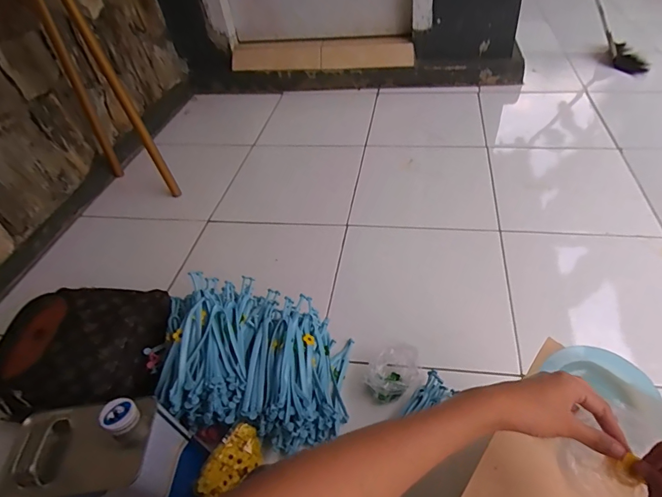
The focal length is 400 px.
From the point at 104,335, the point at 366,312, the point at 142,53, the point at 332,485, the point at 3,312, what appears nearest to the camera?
the point at 332,485

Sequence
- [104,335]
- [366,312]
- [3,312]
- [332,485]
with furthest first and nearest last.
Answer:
[3,312] → [366,312] → [104,335] → [332,485]

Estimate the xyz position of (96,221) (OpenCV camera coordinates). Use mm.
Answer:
(-647, -74, 1190)

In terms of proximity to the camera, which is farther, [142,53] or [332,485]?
[142,53]

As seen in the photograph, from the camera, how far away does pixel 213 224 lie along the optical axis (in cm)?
112.0

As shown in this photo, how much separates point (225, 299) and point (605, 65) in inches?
70.34

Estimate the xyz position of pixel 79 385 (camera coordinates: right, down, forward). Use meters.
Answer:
(-0.401, 0.221, 0.691)

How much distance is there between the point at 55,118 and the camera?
3.684 ft

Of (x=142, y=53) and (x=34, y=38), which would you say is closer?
(x=34, y=38)

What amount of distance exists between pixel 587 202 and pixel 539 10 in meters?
1.272

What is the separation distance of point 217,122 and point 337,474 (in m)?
1.422

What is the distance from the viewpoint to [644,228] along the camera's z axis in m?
0.907

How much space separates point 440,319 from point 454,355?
91mm

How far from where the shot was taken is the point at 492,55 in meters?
1.426

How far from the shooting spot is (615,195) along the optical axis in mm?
1004

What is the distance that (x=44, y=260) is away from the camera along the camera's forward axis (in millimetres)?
1052

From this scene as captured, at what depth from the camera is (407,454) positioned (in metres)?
0.268

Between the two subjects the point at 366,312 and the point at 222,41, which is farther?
the point at 222,41

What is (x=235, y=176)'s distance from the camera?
125.4cm

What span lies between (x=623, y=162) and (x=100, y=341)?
133.2 cm

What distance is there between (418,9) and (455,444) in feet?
4.848

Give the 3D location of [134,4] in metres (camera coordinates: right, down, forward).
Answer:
(-0.617, -0.775, 1.345)

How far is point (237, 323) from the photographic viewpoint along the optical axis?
2.395 ft
